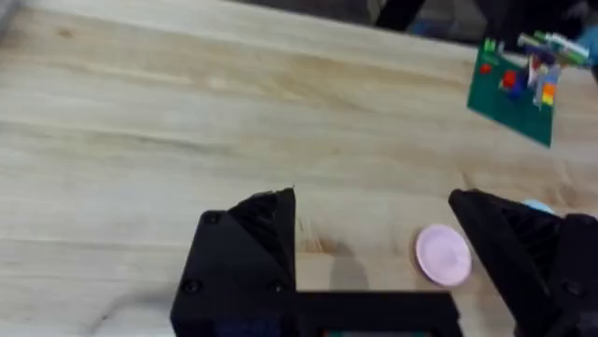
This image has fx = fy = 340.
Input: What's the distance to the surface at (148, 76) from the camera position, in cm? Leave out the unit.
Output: 46.7
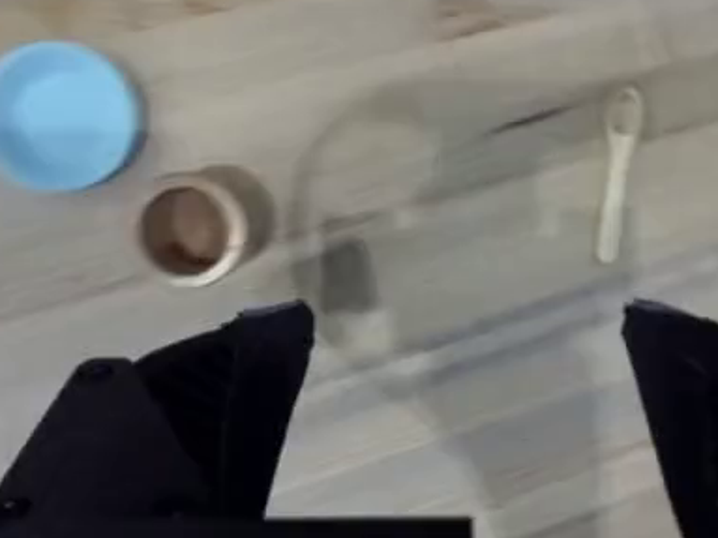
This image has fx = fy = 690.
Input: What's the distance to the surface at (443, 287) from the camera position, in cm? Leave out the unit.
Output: 42.2
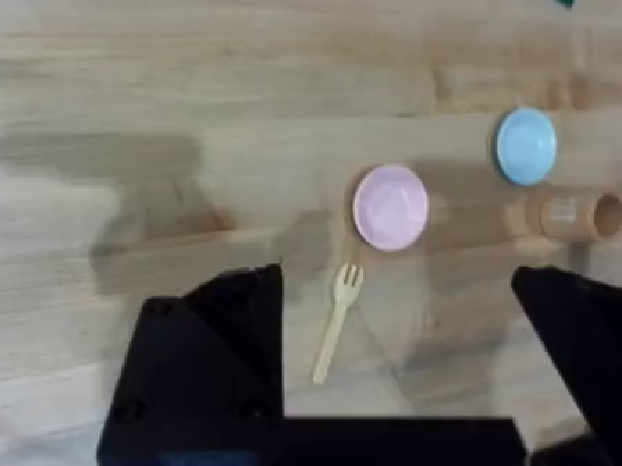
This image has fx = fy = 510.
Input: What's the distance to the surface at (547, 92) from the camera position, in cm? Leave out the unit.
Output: 55.6
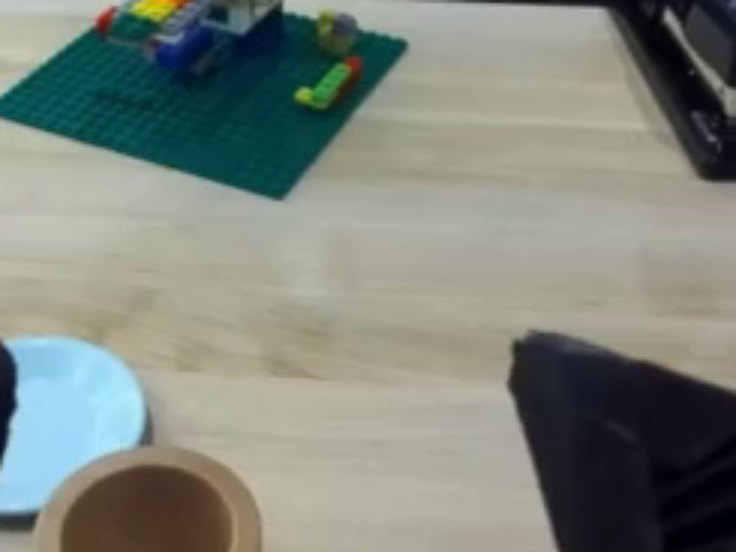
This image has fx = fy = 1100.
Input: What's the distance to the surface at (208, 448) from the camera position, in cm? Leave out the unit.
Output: 37.2
